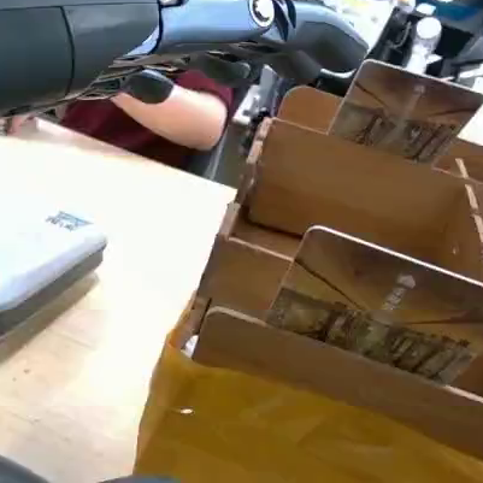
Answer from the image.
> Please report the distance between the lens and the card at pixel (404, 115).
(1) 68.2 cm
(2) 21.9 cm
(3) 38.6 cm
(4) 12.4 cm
(2)
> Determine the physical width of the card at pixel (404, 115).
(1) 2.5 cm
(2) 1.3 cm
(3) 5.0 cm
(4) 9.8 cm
(3)
